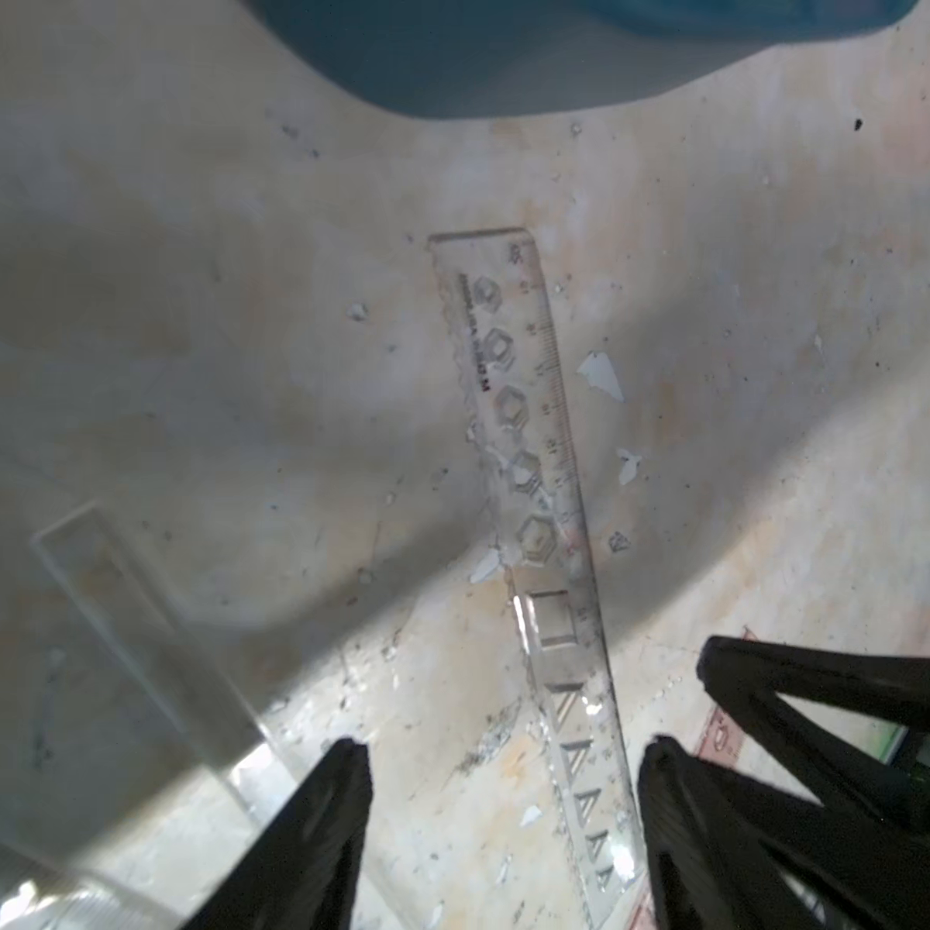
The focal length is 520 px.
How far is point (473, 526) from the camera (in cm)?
13.6
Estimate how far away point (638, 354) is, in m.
0.169
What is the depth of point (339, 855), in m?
0.066
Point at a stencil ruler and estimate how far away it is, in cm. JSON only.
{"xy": [494, 292], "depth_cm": 13.4}
